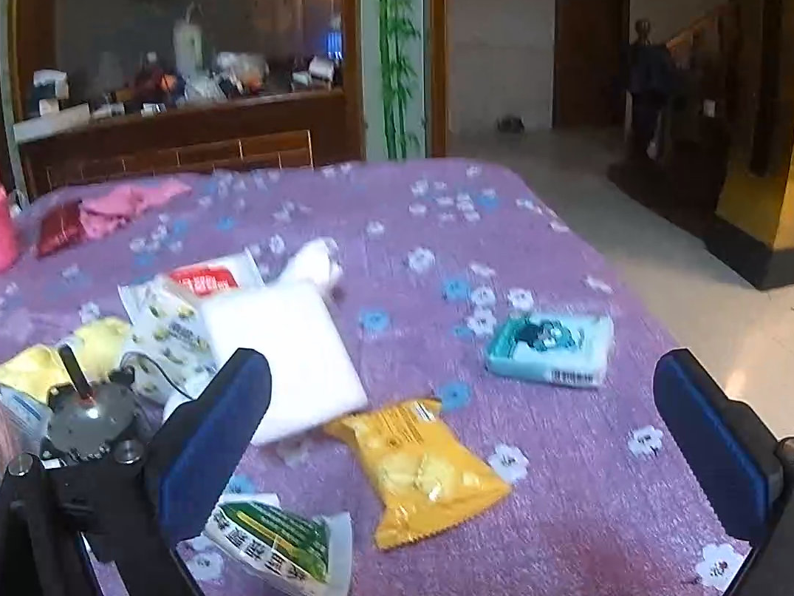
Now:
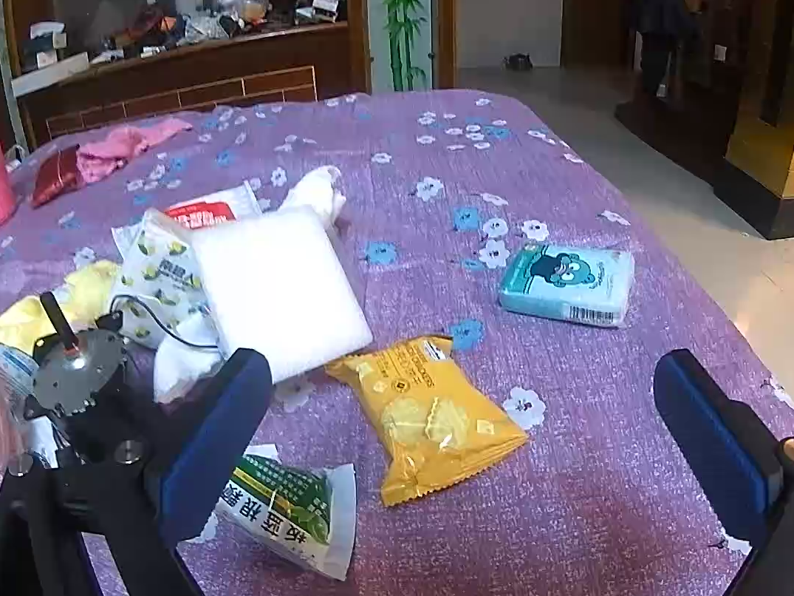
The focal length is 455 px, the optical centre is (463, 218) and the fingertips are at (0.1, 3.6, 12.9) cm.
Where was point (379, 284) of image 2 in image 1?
[373, 349]
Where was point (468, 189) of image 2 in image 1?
[458, 259]
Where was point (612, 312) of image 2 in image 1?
[592, 374]
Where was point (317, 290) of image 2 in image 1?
[316, 356]
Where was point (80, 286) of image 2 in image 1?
[90, 340]
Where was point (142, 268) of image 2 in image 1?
[153, 329]
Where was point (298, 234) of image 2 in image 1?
[299, 303]
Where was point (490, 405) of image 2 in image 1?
[476, 460]
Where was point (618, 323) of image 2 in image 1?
[598, 384]
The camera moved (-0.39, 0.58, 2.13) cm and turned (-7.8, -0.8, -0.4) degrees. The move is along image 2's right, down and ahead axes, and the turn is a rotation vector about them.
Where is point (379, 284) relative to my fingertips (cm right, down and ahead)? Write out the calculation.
In image 1: (373, 349)
Lens distortion: small
Without the rotation = (373, 349) rotated by (7.8, 0.8, 0.4) degrees = (381, 283)
Parallax in x = 381 - 379 = 2 px, too small to triangulate
Depth: about 28.8 cm
Right of the camera: about -5.5 cm
Down from the camera: about 4.3 cm
Offset = (right, down, depth) - fingertips = (-5.5, 4.3, 28.8) - (0.1, 3.6, 12.9) = (-5.6, 0.7, 15.9) cm
Between the fingers? no
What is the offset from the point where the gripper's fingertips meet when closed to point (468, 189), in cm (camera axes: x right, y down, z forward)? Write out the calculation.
In image 1: (458, 259)
Lens distortion: small
Without the rotation = (458, 259) rotated by (7.8, 0.8, 0.4) degrees = (464, 197)
Parallax in y = 197 - 189 = 8 px, too small to triangulate
Depth: about 36.8 cm
Right of the camera = (x - centre x) * depth / focal length = (468 - 463) * 36.8 / 455 = 0.4 cm
Down from the camera = (y - centre y) * depth / focal length = (189 - 218) * 36.8 / 455 = -2.3 cm
Offset = (right, down, depth) - fingertips = (0.4, -2.3, 36.8) - (0.1, 3.6, 12.9) = (0.3, -5.9, 23.9) cm
Between the fingers? no
